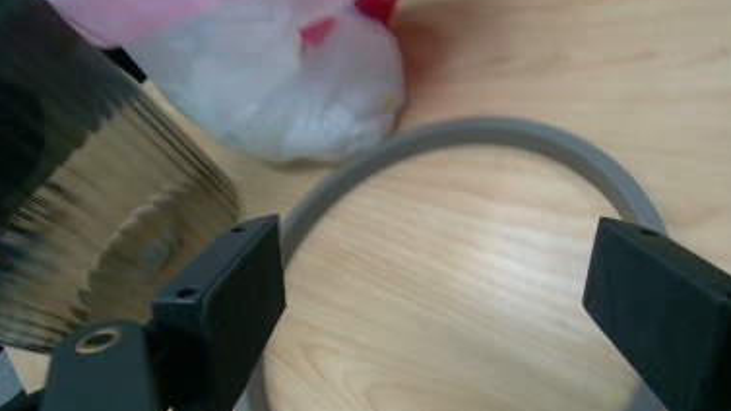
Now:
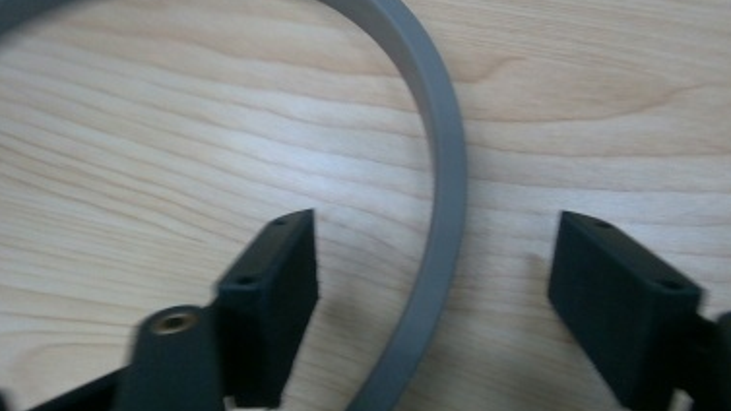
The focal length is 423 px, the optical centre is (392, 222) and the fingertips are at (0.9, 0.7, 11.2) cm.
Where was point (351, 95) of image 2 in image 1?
[582, 233]
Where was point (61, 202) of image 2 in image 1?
[385, 292]
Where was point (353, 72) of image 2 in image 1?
[583, 215]
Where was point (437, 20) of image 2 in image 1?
[652, 175]
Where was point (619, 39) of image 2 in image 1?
out of view
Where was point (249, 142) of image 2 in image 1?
[506, 264]
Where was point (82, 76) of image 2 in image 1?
[396, 212]
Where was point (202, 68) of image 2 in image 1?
[473, 209]
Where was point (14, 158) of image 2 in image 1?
[359, 262]
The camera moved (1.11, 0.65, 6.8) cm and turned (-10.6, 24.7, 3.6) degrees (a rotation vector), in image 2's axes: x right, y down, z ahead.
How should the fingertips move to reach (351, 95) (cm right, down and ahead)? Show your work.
Same point in image 1: (582, 233)
Lens distortion: small
With the camera's turn undone = (582, 233) rotated by (10.6, -24.7, -3.6) degrees = (387, 150)
Disparity in y = 150 - 95 = 55 px
Pixels from centre = 150 - 222 = -72 px
Depth = (focal length * move down - pixels from centre * move ahead) / disparity = (423 * 0.65 - (-72) * 6.8) / 55 = (274.95 - (-489.6)) / 55 = 764.55 / 55 = 13.9 cm
Right of the camera = (x - centre x) * depth / focal length = (351 - 392) * 13.9 / 423 = -1.3 cm
Down from the camera = (y - centre y) * depth / focal length = (95 - 222) * 13.9 / 423 = -4.2 cm
From the fingertips = (right, down, depth) - fingertips = (-1.3, -4.2, 13.9) - (0.9, 0.7, 11.2) = (-2.2, -4.9, 2.7) cm
Between the fingers? no
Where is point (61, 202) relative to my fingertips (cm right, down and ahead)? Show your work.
Same point in image 1: (385, 292)
Lens distortion: small
With the camera's turn undone = (385, 292) rotated by (10.6, -24.7, -3.6) degrees = (193, 222)
Disparity in x = 193 - 61 = 132 px
Pixels from centre = 193 - 392 = -199 px
Depth = (focal length * move right - pixels from centre * move ahead) / disparity = (423 * 1.11 - (-199) * 6.8) / 132 = (469.53 - (-1353.2)) / 132 = 1822.73 / 132 = 13.8 cm
Right of the camera: about -11.0 cm
Down from the camera: about -0.7 cm
From the fingertips = (right, down, depth) - fingertips = (-11.0, -0.7, 13.8) - (0.9, 0.7, 11.2) = (-11.9, -1.4, 2.6) cm
Between the fingers? no
